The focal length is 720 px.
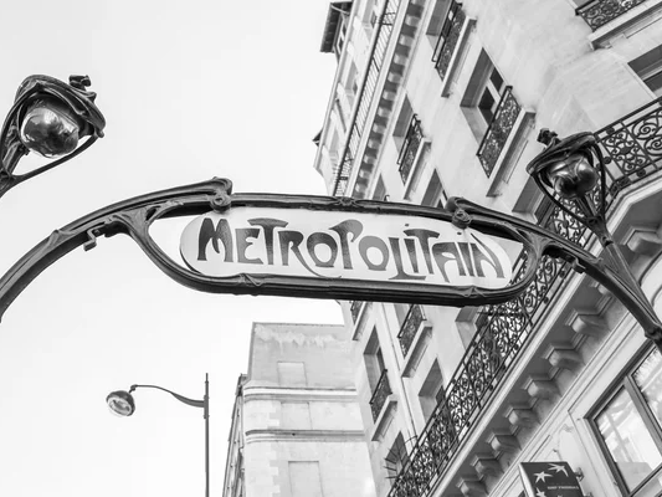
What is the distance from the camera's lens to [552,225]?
1248 cm

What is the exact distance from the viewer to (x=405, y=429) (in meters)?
19.5

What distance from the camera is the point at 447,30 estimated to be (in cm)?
1813

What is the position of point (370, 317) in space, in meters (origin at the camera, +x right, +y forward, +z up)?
(1.28, 23.20, -2.22)

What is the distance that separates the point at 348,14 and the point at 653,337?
77.5 ft

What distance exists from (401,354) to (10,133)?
17.1m

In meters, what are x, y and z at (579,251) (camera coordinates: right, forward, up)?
(1.60, 4.68, -0.02)

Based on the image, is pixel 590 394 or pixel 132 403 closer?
pixel 590 394

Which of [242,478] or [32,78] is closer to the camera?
[32,78]

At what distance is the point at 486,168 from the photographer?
51.7 ft

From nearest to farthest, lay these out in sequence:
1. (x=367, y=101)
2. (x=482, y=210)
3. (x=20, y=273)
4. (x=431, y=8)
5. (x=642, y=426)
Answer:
(x=20, y=273)
(x=482, y=210)
(x=642, y=426)
(x=431, y=8)
(x=367, y=101)

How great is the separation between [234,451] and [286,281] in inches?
1681

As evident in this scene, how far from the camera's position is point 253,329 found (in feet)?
134

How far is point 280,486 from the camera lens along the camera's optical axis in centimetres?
3330

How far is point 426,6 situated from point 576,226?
9.66 metres

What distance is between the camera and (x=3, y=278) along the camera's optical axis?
11.2 ft

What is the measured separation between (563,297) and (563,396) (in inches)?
82.3

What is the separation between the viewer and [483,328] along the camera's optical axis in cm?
1497

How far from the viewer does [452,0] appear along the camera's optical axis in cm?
1791

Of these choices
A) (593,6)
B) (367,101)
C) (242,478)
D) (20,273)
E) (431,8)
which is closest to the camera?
(20,273)

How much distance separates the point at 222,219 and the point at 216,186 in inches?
9.4

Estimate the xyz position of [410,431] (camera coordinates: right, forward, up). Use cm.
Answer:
(208, 1888, -479)

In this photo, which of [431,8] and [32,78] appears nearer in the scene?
[32,78]
